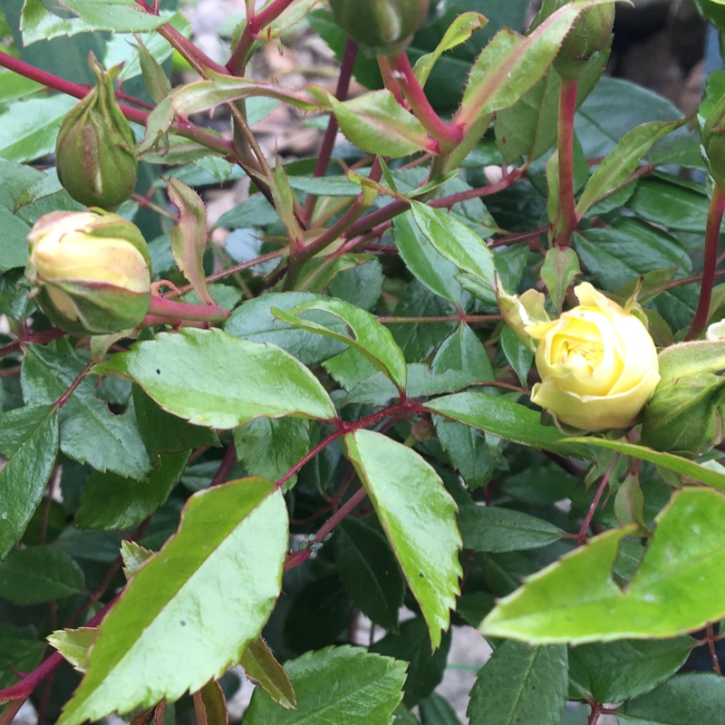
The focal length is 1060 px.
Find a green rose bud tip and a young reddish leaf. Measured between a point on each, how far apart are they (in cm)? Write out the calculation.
Green rose bud tip: at (97, 148), depth ≈ 17.5 cm
Young reddish leaf: at (189, 236), depth ≈ 19.6 cm
Gap in the image plane ≈ 1.7 cm
Depth gap = 19.6 − 17.5 = 2.1 cm
Distance = √(gap in the image plane² + depth gap²) = √(1.7² + 2.1²) = 2.7 cm
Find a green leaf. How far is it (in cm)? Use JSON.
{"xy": [223, 382], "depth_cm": 17.0}
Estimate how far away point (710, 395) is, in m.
0.158
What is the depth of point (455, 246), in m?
0.188
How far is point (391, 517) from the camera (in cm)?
16.4
